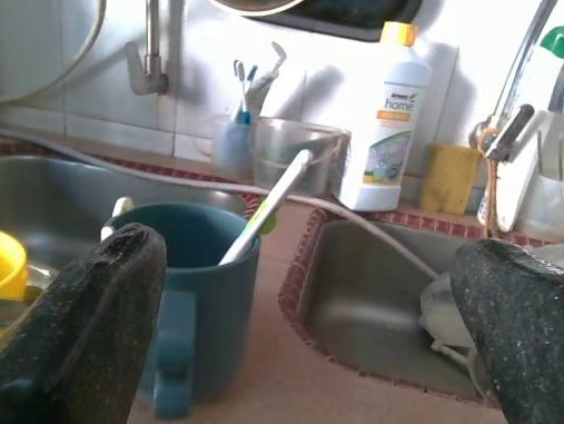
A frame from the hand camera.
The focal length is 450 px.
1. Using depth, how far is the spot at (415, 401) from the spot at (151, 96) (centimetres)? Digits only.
58.0
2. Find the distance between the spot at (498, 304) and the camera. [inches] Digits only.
3.2
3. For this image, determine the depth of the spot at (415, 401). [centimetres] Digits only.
27.7
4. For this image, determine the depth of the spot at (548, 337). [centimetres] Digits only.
6.9
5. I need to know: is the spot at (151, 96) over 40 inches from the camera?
no
